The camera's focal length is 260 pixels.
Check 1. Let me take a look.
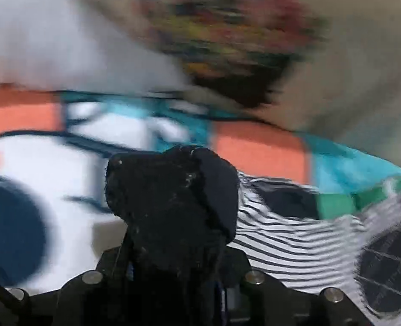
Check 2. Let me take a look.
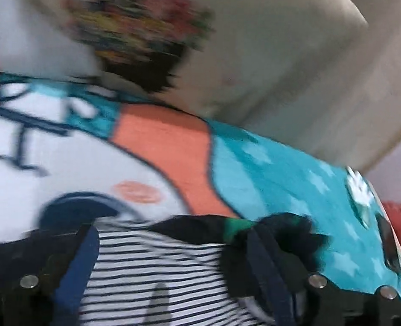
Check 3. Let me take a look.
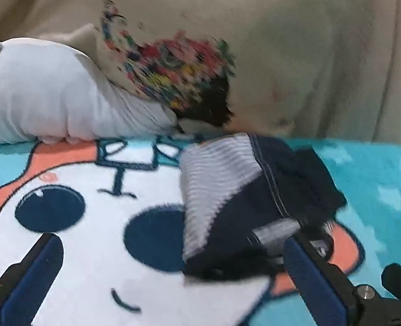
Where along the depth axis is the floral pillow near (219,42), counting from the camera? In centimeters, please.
28.7

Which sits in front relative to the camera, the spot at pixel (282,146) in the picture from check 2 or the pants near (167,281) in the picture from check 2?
pants near (167,281) in the picture from check 2

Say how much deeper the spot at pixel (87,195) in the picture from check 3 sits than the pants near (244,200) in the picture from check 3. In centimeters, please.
6.6

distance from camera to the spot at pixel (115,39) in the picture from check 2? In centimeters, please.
23.6

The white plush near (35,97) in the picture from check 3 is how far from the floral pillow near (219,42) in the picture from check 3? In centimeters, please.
27.8

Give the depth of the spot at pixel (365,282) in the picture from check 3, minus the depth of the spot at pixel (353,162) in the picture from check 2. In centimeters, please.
-40.6

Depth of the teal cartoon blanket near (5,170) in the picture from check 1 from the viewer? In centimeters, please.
17.6

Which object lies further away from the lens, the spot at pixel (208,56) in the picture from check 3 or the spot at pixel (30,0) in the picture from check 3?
spot at pixel (30,0) in the picture from check 3

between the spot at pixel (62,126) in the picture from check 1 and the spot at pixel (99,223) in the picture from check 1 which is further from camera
spot at pixel (62,126) in the picture from check 1

